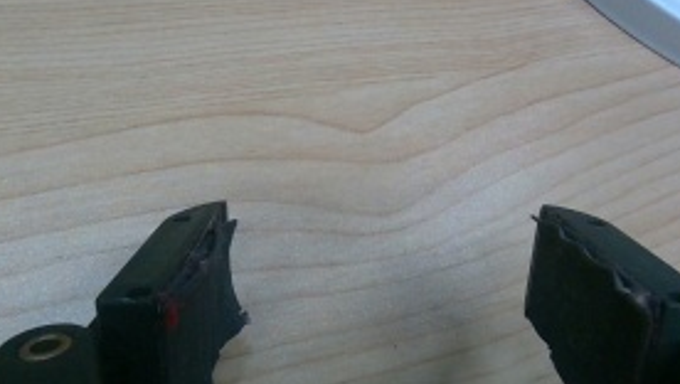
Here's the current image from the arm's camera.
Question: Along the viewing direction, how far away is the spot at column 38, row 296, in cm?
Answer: Approximately 11.1 cm.

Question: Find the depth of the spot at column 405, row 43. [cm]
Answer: Approximately 16.8 cm.

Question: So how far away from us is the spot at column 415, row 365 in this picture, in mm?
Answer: Approximately 115 mm.

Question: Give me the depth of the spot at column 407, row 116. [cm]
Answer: Approximately 15.2 cm.

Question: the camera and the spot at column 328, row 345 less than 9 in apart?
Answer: Yes.

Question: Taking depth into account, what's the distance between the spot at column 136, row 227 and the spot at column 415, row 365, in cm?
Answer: Approximately 7.0 cm.

